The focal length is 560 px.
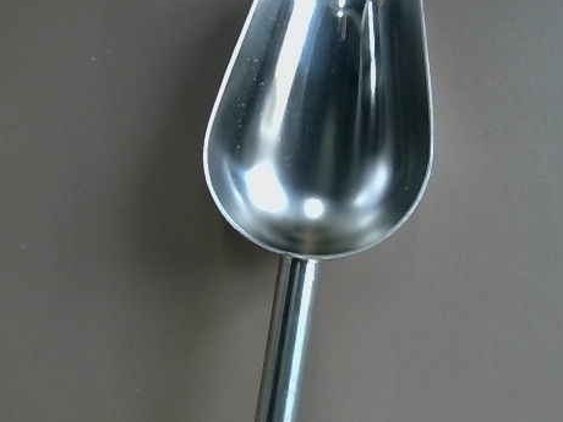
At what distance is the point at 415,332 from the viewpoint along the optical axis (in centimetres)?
24.3

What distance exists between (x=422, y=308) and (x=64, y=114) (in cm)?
18.6

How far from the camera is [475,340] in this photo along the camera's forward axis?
9.43 inches

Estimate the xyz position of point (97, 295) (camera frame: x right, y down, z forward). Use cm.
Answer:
(-8.6, 3.9, 26.1)

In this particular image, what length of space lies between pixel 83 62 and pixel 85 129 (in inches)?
1.22

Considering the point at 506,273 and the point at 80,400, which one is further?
the point at 80,400

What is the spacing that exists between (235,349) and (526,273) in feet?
0.424

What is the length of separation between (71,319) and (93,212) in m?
0.052

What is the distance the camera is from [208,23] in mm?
256

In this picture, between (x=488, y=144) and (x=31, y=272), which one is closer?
(x=488, y=144)

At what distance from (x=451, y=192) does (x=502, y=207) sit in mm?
22

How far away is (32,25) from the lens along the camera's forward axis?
0.267 metres

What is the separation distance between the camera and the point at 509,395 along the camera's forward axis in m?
0.238

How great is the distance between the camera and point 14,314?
267 millimetres

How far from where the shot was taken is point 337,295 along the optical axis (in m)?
0.247

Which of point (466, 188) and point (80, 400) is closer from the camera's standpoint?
point (466, 188)

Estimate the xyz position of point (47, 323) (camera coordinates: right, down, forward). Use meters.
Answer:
(-0.111, 0.053, 0.265)

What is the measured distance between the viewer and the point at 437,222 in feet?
0.794

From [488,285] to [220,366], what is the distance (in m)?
0.122

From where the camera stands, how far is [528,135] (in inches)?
9.36

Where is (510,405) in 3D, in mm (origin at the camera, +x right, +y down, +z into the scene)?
(96, 82, 238)
